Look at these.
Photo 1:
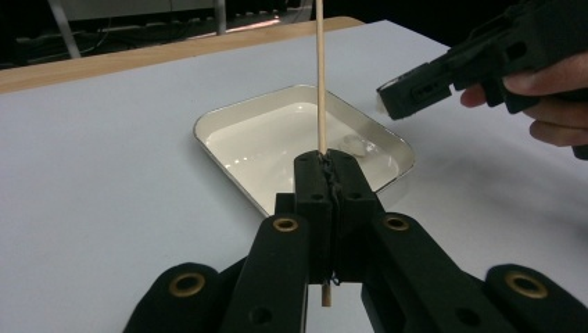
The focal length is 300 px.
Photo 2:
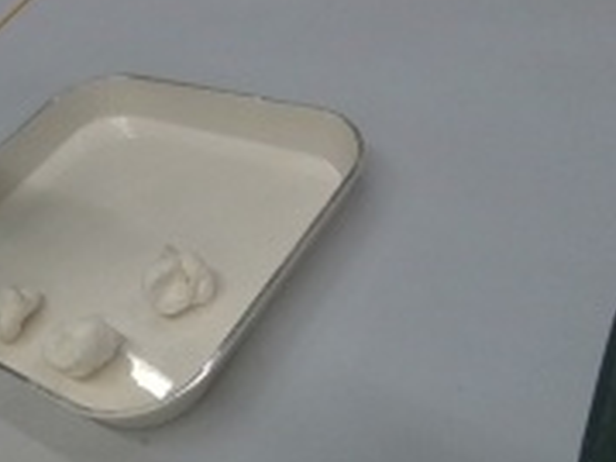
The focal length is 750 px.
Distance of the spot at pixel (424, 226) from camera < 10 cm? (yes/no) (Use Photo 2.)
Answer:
No.
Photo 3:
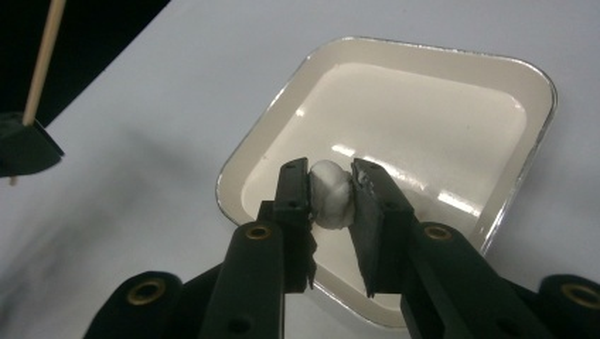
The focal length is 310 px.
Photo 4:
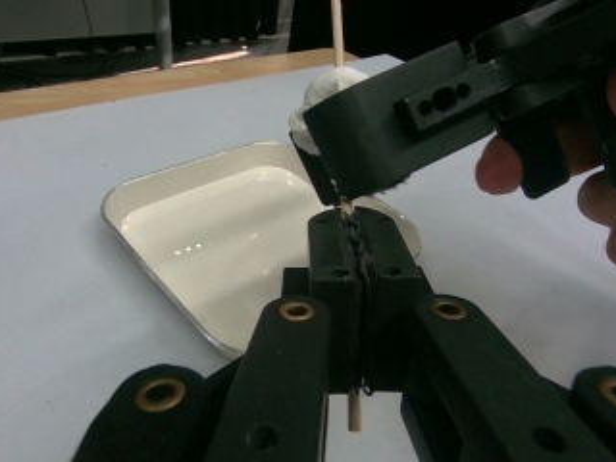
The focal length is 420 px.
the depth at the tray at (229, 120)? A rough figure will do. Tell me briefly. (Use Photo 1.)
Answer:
It's about 28 cm away.
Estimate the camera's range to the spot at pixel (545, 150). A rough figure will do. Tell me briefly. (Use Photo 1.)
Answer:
Roughly 32 cm.
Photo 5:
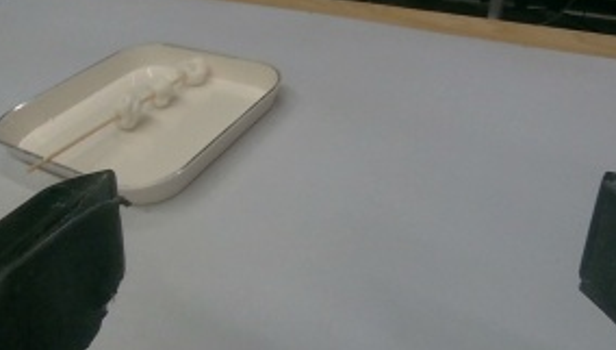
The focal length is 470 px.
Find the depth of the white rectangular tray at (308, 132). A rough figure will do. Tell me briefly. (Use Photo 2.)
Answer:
Estimated at 30 cm.
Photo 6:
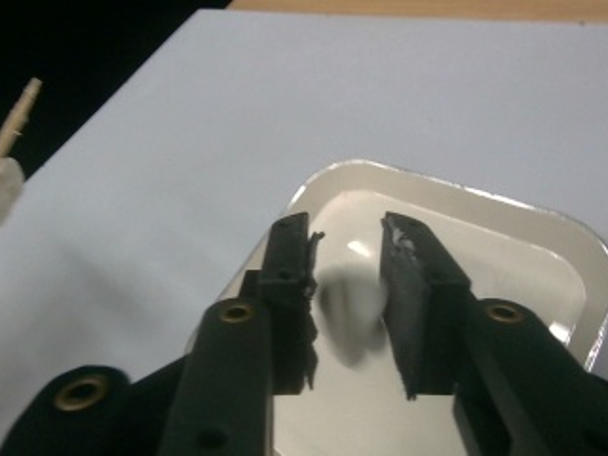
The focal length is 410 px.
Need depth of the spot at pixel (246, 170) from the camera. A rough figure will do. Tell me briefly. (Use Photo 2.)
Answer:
Looks like 30 cm.
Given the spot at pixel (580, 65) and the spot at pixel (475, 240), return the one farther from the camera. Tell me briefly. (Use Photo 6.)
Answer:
My answer is the spot at pixel (580, 65).
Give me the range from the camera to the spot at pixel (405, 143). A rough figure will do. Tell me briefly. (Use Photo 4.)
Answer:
Roughly 9 cm.
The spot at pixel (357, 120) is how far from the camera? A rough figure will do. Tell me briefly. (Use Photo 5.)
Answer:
About 31 cm.
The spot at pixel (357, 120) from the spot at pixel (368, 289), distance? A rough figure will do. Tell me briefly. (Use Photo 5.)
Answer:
I'd say 13 cm.
